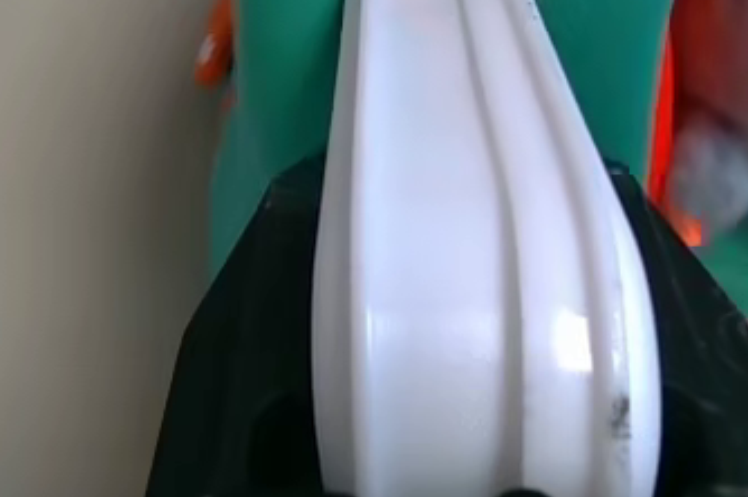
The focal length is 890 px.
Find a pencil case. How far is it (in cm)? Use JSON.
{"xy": [469, 251], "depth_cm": 7.9}
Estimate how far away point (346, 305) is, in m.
0.077
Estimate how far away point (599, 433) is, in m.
0.069
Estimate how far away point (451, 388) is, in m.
0.072
